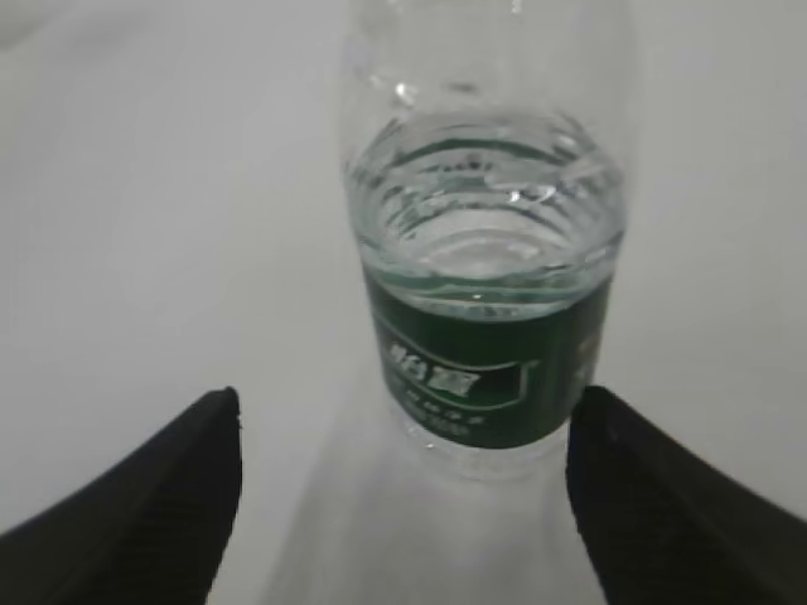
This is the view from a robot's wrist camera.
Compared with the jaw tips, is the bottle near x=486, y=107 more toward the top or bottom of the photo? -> The bottle near x=486, y=107 is nearer the top of the photo than the jaw tips.
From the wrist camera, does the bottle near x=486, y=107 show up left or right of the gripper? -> Going by the photo, right.
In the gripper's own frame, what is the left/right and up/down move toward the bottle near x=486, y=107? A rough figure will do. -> Go 2 in to the right and 1 in up.
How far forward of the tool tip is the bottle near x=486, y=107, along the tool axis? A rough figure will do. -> Still 8 in.
